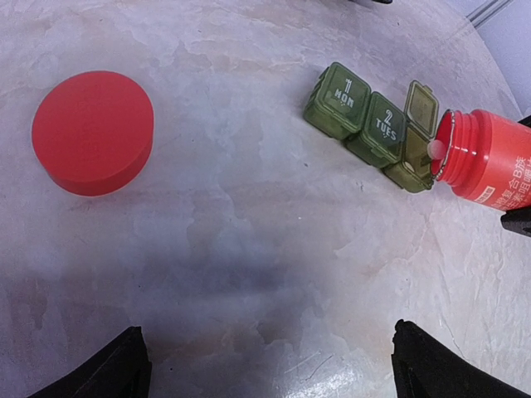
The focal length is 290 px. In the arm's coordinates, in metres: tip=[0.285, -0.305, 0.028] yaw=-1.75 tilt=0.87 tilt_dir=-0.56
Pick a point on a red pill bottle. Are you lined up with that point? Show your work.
Red pill bottle: at (484, 161)
Going straight down, the gripper lands at: (248, 337)
Offset right in the picture: about 0.096 m
Offset up in the picture: about 0.071 m
Picture right, in the arm's axes = (cos(yaw), sin(yaw)) = (cos(-1.75), sin(-1.75)) = (-0.178, -0.984)
Picture up, in the arm's axes = (-sin(yaw), cos(yaw)) = (0.984, -0.178)
Move = offset right * picture right + offset up * picture up = 0.096 * (-0.178, -0.984) + 0.071 * (0.984, -0.178) = (0.053, -0.107) m
Goal = tip + move = (0.285, -0.305) + (0.053, -0.107) = (0.338, -0.412) m
Distance to move = sqrt(0.053^2 + (-0.107)^2) = 0.119 m
Lined up (within 0.02 m)? 0.119 >= 0.02, so no
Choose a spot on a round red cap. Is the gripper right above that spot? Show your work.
Round red cap: at (93, 124)
Going straight down, the gripper lands at: (248, 337)
Offset right in the picture: about -0.070 m
Offset up in the picture: about 0.077 m
Picture right, in the arm's axes = (cos(yaw), sin(yaw)) = (cos(-1.75), sin(-1.75)) = (-0.178, -0.984)
Picture up, in the arm's axes = (-sin(yaw), cos(yaw)) = (0.984, -0.178)
Move = offset right * picture right + offset up * picture up = -0.070 * (-0.178, -0.984) + 0.077 * (0.984, -0.178) = (0.088, 0.055) m
Goal = tip + move = (0.285, -0.305) + (0.088, 0.055) = (0.373, -0.250) m
Distance to move = sqrt(0.088^2 + 0.055^2) = 0.104 m
Lined up (within 0.02 m)? 0.104 >= 0.02, so no
